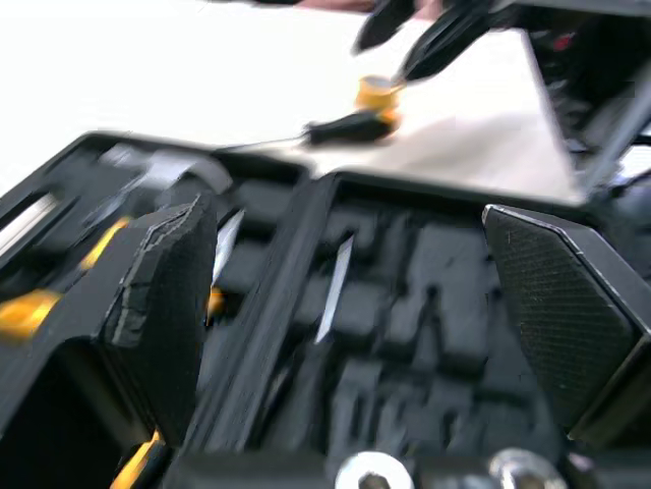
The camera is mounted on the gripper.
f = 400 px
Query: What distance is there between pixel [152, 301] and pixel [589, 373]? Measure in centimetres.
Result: 7.1 centimetres
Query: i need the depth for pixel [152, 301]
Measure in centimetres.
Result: 6.0 centimetres
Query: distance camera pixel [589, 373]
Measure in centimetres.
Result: 6.4 centimetres
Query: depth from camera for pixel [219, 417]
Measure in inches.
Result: 6.2 inches
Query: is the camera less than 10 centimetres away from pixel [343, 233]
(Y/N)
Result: N
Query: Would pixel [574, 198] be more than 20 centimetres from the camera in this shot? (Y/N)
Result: Y
